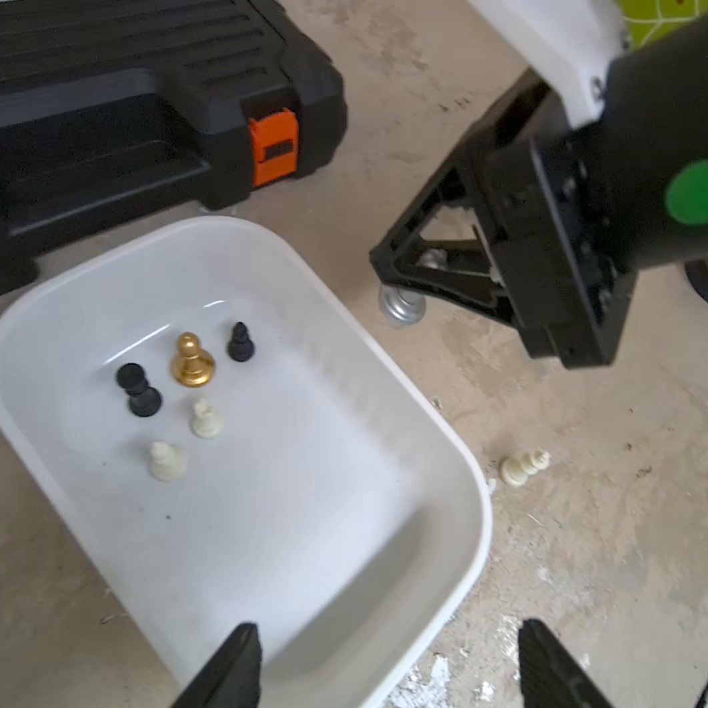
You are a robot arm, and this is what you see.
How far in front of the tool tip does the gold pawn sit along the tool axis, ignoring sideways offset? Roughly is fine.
About 19cm.
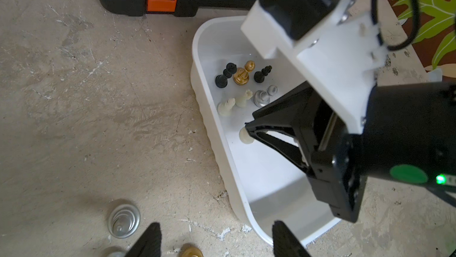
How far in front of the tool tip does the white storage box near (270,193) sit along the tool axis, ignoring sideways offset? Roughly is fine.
About 13cm.
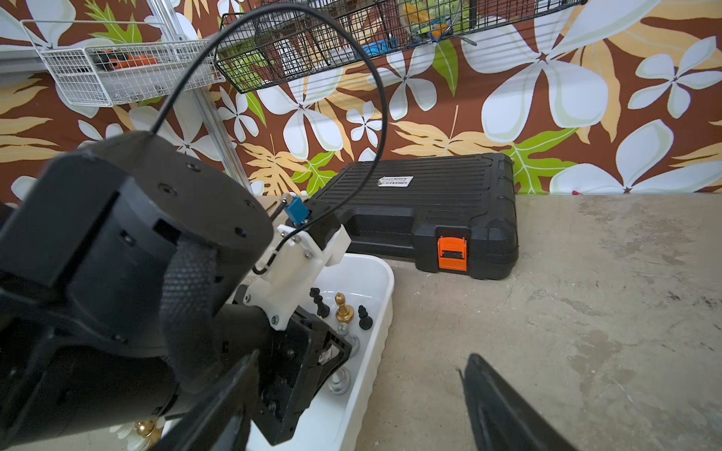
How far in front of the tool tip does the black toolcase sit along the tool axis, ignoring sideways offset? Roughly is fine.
About 25cm.
